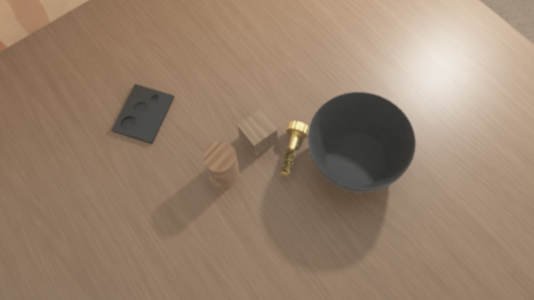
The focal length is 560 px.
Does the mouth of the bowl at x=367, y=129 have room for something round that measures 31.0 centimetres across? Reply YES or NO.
NO
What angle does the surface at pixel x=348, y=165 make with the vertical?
90 degrees
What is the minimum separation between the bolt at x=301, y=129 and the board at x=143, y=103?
21.8 centimetres
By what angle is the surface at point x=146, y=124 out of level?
0 degrees
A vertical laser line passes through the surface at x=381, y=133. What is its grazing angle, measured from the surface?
31 degrees
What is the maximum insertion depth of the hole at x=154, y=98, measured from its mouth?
0.5 centimetres
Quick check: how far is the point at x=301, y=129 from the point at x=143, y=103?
29.6 centimetres
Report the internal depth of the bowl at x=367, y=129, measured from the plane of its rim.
8.4 centimetres
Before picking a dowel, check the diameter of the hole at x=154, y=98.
1.3 centimetres
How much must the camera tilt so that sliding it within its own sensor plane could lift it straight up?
67 degrees
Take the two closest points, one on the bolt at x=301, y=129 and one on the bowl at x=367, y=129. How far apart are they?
2.1 centimetres
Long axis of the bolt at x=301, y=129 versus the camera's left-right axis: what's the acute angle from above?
73 degrees
